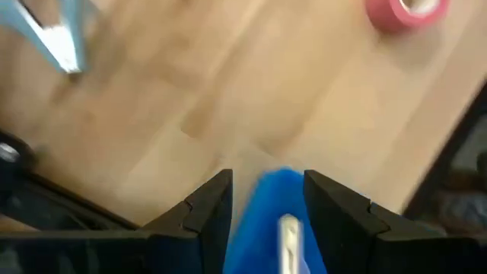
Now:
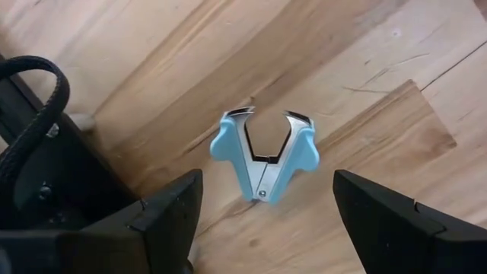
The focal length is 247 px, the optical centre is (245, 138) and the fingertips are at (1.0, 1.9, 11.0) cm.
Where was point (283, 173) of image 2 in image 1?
[76, 37]
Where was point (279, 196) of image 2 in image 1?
[85, 60]
